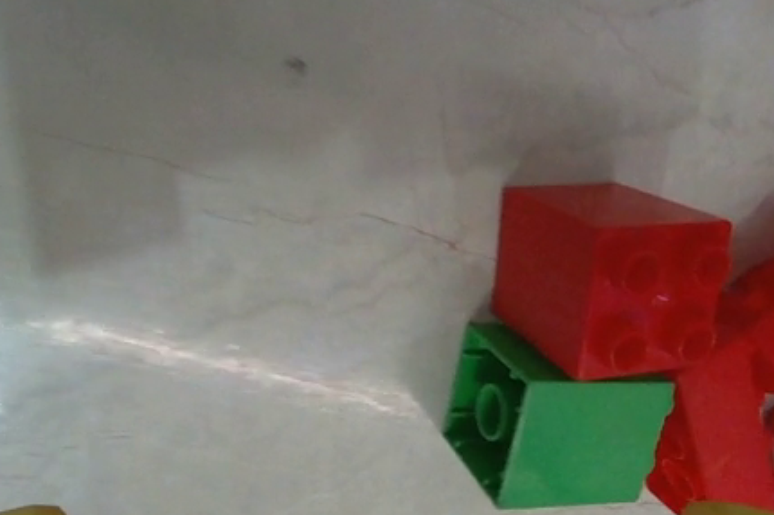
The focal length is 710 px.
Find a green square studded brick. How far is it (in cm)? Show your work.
Position in the image: (557, 425)
Endpoints: (450, 399), (652, 466)
Size in pixels = sqrt((652 - 450)**2 + (466 - 399)**2) = 213 px
Real size ~ 4.9 cm
Depth = focal length * real size / size in pixels = 710 * 4.9 / 213 = 16.3 cm
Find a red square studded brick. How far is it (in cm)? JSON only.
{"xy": [611, 278], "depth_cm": 13.3}
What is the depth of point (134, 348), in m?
0.150
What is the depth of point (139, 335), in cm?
14.9
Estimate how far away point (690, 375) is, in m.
0.159
